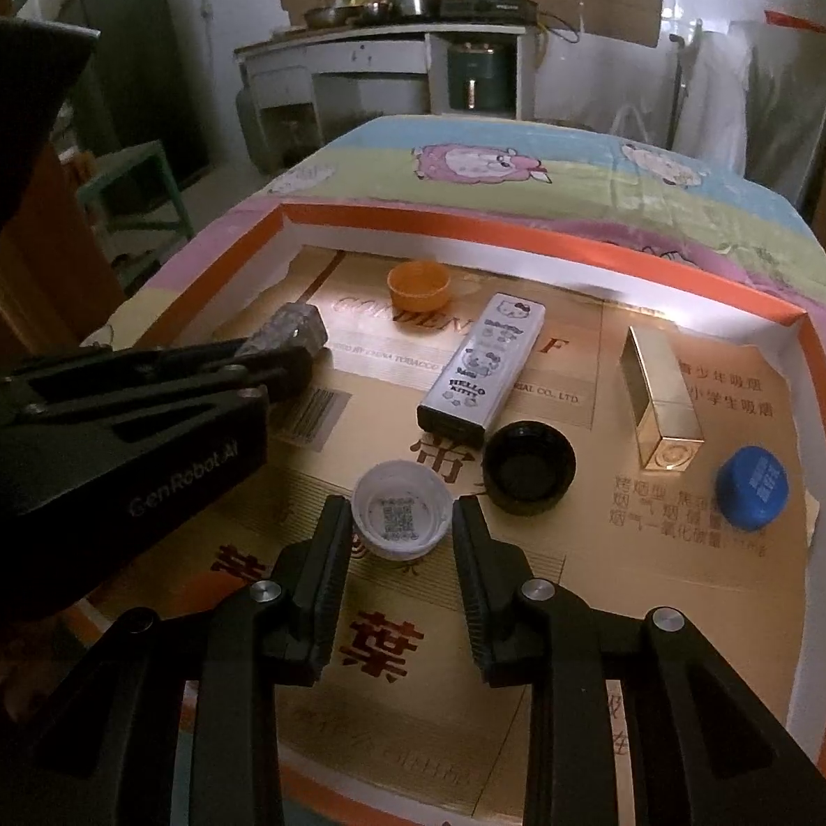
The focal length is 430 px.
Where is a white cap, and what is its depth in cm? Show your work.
Position in the image: (399, 503)
Edge pixels: (365, 473), (436, 544)
Apparent span = √((436 - 365)² + (544 - 473)²) = 100 px
Actual span ≈ 3.0 cm
Depth = focal length · actual span / apparent span = 430 · 3.0 / 100 = 12.9 cm
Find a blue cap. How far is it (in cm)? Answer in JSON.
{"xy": [752, 487], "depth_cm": 11.0}
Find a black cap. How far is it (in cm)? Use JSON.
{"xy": [527, 459], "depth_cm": 13.3}
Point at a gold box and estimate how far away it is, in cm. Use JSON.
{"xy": [666, 424], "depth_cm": 12.6}
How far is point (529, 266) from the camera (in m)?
0.201
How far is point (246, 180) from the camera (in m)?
2.036
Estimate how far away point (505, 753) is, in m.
0.088
